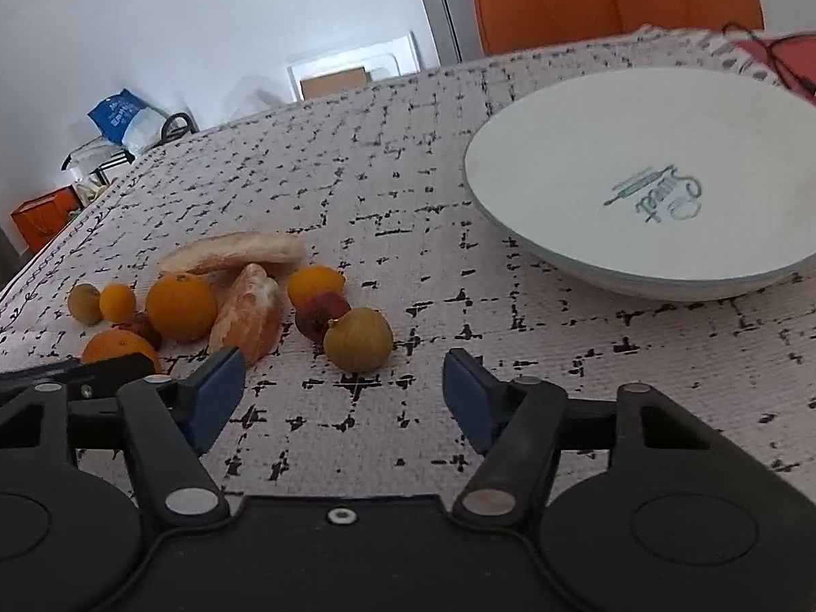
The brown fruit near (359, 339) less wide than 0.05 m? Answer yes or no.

Yes

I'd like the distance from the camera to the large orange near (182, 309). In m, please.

0.245 m

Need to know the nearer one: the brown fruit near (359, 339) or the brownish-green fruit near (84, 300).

The brown fruit

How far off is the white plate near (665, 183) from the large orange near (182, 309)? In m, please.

0.256 m

